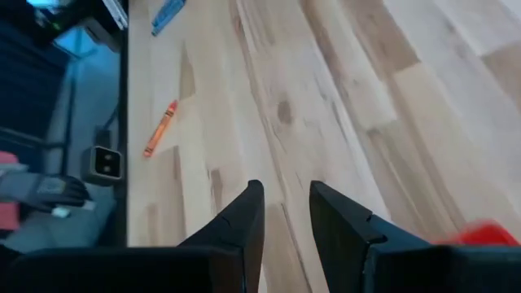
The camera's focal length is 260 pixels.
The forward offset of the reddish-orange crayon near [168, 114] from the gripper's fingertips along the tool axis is 11.1 inches.
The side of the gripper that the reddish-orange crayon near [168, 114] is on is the left.
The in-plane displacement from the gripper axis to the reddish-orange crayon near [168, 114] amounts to 6.1 inches to the left and 1.4 inches down.
